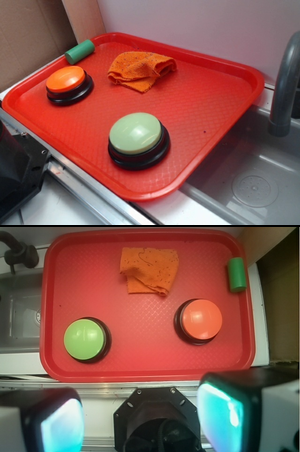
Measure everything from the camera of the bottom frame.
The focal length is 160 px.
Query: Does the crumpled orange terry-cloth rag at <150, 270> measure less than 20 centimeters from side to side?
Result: yes
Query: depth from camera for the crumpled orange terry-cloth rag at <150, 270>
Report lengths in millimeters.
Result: 276
